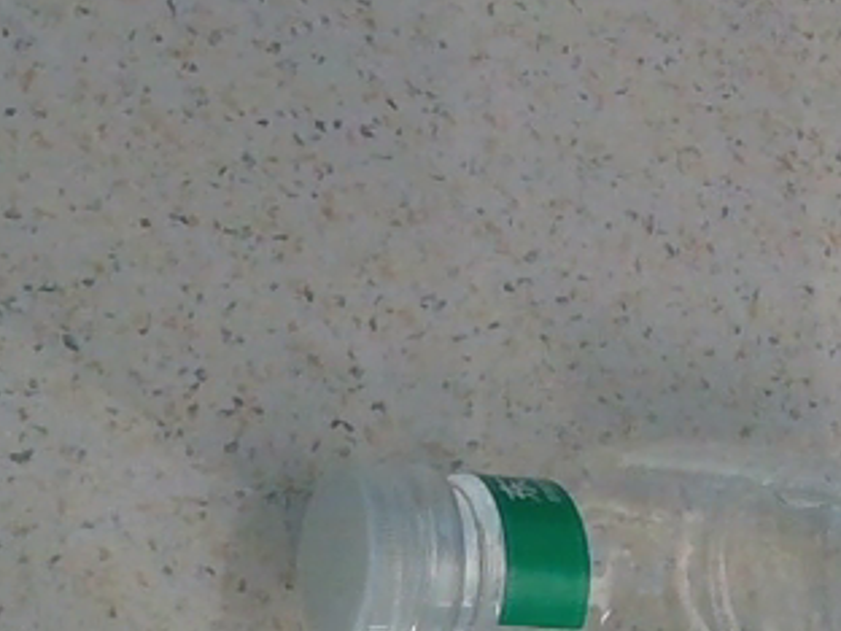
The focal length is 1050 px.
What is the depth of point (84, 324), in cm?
22.3
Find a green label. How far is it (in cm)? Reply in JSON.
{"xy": [537, 513], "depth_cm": 20.4}
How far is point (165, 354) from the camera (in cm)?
22.9
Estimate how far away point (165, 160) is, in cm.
24.0
